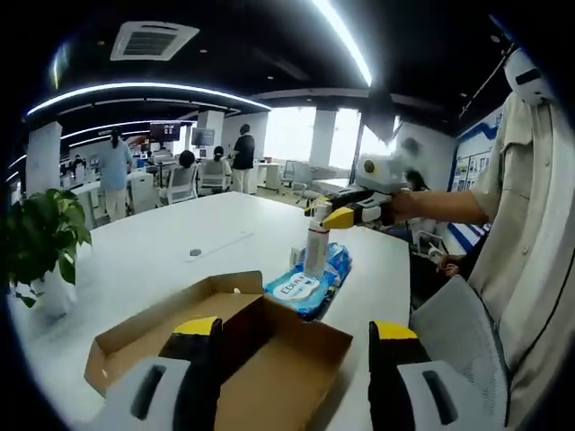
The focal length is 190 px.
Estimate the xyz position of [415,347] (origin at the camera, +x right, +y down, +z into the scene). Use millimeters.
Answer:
(60, 57, 69)

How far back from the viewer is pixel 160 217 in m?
0.721

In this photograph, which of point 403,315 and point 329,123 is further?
point 329,123

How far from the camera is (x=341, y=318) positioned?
1.202 feet

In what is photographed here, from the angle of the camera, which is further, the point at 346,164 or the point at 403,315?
the point at 346,164

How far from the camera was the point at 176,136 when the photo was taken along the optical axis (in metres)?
2.396

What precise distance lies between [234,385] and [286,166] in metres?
4.745

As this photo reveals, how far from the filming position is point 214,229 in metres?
0.686

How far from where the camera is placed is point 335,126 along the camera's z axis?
13.251ft

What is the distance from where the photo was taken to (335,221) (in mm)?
254

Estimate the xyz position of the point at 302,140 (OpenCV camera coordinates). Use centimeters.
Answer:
(15.2, -247.5, 454.0)

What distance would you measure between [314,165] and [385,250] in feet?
13.930

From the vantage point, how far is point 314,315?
1.172 ft

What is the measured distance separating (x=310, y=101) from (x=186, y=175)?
3747 millimetres

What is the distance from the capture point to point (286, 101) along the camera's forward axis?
421.3cm

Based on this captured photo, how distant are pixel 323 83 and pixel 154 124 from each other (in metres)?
3.231

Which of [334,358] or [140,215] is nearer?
[334,358]
